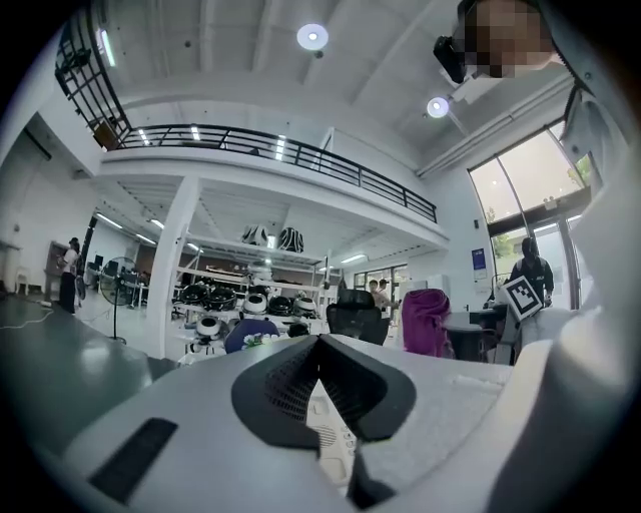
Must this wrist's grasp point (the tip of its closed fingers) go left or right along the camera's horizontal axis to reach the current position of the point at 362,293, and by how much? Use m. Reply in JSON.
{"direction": "right", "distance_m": 0.387}

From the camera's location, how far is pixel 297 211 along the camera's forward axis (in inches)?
114.86

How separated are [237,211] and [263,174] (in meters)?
1.493

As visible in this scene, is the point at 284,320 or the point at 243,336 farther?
the point at 284,320

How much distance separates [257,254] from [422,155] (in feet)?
18.991

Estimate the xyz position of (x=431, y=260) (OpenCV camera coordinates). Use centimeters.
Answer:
(298.6, 5.8, 347.4)

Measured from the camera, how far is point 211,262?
5.668 m

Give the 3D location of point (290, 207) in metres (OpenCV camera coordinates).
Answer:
(-0.467, -0.851, 2.484)

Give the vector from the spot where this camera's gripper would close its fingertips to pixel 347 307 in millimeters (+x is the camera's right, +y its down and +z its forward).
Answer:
(239, 373, 1149)

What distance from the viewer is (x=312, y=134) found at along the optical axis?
14.324 ft

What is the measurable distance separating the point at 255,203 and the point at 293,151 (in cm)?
120.9

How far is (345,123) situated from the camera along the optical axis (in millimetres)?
3146

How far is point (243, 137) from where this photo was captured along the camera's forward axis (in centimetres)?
212.2

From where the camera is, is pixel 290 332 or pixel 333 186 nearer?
pixel 290 332

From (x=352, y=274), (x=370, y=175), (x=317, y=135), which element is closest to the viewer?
(x=370, y=175)

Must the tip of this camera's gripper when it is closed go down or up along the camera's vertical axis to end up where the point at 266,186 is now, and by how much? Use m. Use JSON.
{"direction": "up", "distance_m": 1.017}

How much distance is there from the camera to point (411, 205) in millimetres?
3206

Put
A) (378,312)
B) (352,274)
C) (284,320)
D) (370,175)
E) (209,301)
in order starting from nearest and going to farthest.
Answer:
1. (378,312)
2. (209,301)
3. (284,320)
4. (370,175)
5. (352,274)

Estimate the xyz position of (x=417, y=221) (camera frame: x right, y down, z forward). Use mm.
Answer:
(1990, -725, 2699)

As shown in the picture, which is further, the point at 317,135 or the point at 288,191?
the point at 317,135

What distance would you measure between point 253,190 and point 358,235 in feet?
8.778

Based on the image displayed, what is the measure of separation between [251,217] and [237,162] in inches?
63.72

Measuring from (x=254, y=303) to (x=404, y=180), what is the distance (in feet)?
14.597

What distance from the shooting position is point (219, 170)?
67.06 inches

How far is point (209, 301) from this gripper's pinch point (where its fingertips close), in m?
1.907

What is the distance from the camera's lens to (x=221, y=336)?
161.5 cm

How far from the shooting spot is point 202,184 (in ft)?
5.718
